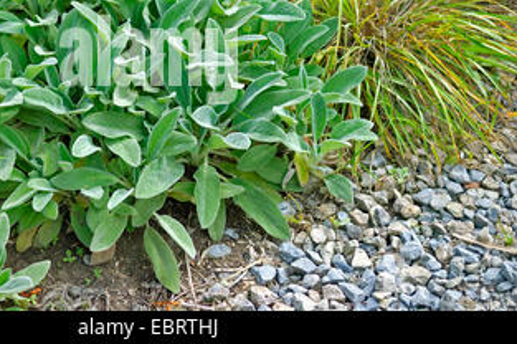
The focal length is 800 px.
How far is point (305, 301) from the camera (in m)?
2.236
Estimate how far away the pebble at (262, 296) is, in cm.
227.3
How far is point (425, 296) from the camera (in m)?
2.244
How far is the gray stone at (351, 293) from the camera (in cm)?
226.4
